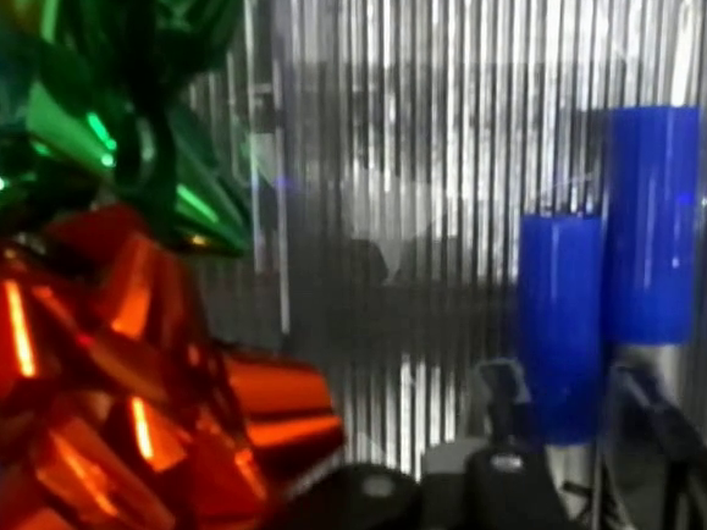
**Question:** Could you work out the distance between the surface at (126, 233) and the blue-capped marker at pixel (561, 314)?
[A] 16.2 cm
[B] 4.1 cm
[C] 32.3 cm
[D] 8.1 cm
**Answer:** [D]

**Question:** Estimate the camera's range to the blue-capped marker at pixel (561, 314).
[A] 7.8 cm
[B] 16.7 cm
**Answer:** [B]

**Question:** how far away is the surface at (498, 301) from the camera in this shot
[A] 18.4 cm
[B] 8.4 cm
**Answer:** [A]

